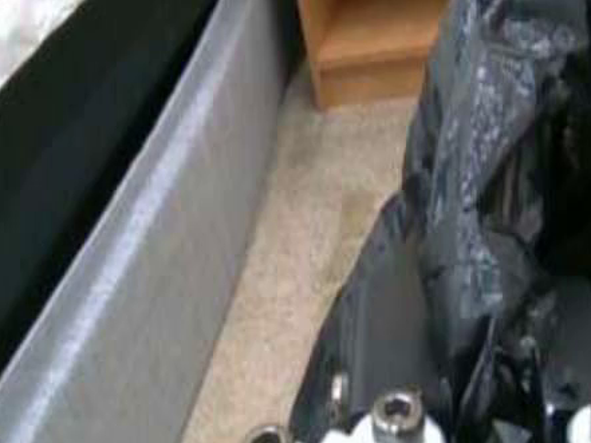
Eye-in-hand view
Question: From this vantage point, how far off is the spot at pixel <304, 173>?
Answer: Its depth is about 37.4 in.

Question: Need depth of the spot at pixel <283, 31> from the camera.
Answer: Maybe 41.8 in.

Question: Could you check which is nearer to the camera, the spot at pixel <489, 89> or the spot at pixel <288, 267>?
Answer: Should be the spot at pixel <489, 89>.

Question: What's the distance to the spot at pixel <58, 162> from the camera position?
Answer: About 23.3 in.

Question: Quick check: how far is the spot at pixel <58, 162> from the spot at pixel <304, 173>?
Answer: Somewhere around 16.4 in.

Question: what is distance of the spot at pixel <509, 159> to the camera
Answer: It's about 4.2 in away.

